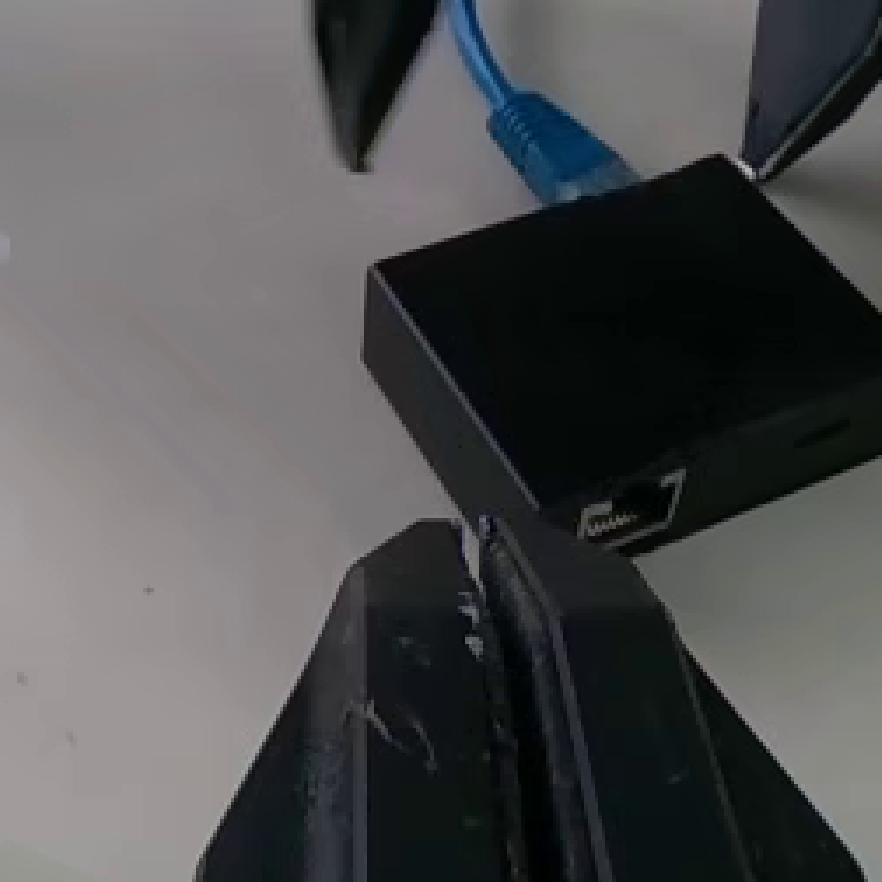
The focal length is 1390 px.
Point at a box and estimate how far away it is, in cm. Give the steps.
Pixel: (645, 351)
Endpoints: (416, 437), (858, 294)
Apparent size = √((858 - 416)² + (437 - 294)²) = 465 px
Physical size ≈ 5.7 cm
Distance from the camera = focal length × physical size / apparent size = 1390 × 5.7 / 465 = 17.0 cm
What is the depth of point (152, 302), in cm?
18.3
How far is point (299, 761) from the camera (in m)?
0.070
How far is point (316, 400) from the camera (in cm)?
17.4
